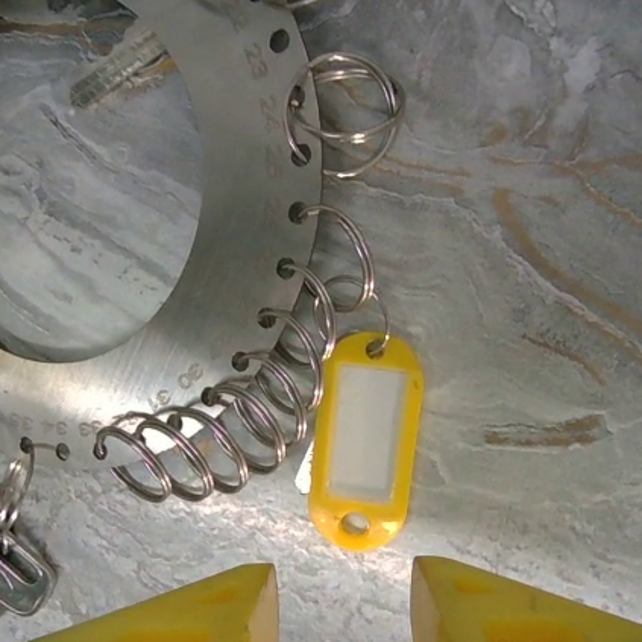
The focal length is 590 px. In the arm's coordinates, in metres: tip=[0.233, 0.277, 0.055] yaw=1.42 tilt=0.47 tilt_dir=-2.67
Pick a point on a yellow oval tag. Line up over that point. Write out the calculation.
Yellow oval tag: pixel (366, 440)
Going straight down, the gripper lands at: (392, 517)
Offset right in the picture ≈ -0.006 m
Offset up in the picture ≈ 0.016 m
Picture right, in the arm's axes = (cos(yaw), sin(yaw)) = (cos(1.42), sin(1.42)) = (0.150, 0.989)
Picture up, in the arm's axes = (-sin(yaw), cos(yaw)) = (-0.989, 0.150)
Move = offset right × picture right + offset up × picture up = -0.006 × (0.150, 0.989) + 0.016 × (-0.989, 0.150) = (-0.017, -0.004) m
New position = tip + move = (0.233, 0.277) + (-0.017, -0.004) = (0.216, 0.273) m
Distance to move = √((-0.017)² + (-0.004)²) = 0.017 m
Lined up before moving (within 0.02 m)? 0.017 < 0.02, so yes
